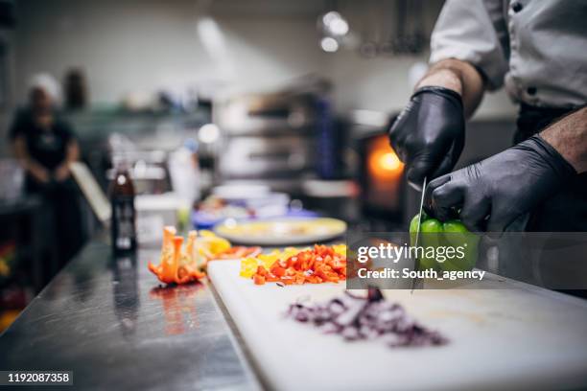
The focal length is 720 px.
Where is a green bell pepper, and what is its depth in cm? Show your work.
Position in the image: (442, 242)
Edges: (410, 226), (476, 260)
Apparent size = √((476 - 410)² + (260 - 226)²) = 74 px
Physical size ≈ 10.1 cm
Depth = focal length × physical size / apparent size = 720 × 10.1 / 74 = 98.3 cm
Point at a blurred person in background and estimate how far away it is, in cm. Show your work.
Position in the image: (49, 162)
Edges: (34, 78), (68, 258)
Apparent size = √((68 - 34)² + (258 - 78)²) = 183 px
Physical size ≈ 95.4 cm
Depth = focal length × physical size / apparent size = 720 × 95.4 / 183 = 375.3 cm
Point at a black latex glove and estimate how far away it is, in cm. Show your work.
Position in the image: (500, 186)
Edges: (427, 211), (567, 163)
Apparent size = √((567 - 427)² + (211 - 163)²) = 148 px
Physical size ≈ 19.8 cm
Depth = focal length × physical size / apparent size = 720 × 19.8 / 148 = 96.3 cm
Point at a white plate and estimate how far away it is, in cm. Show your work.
Position in the image: (281, 231)
Edges: (216, 233), (345, 229)
Apparent size = √((345 - 216)² + (233 - 229)²) = 129 px
Physical size ≈ 26.4 cm
Depth = focal length × physical size / apparent size = 720 × 26.4 / 129 = 147.3 cm
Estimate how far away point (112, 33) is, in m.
4.705
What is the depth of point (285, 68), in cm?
500.5
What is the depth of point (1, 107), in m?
4.449
